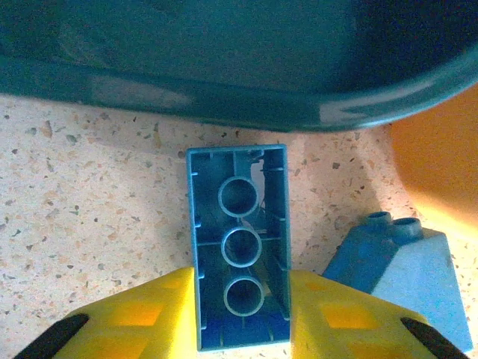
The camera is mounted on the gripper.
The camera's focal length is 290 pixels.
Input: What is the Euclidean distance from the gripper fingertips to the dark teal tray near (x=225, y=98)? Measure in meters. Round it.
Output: 0.07
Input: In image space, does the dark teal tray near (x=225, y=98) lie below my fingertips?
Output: no
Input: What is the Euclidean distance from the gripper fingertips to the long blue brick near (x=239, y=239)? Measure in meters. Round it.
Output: 0.02
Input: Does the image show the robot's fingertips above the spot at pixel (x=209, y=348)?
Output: yes
